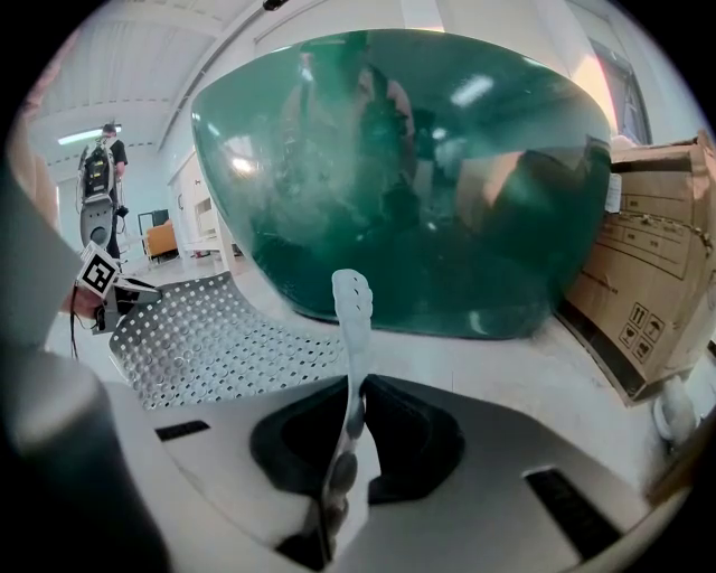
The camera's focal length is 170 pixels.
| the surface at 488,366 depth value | 28.2 cm |
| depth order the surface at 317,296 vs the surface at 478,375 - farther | The surface at 317,296 |
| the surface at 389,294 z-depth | 34.2 cm |
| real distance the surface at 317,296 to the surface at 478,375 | 38.7 cm |
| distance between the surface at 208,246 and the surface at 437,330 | 128.2 cm |
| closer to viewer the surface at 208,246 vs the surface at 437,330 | The surface at 437,330 |
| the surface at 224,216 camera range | 33.8 cm |
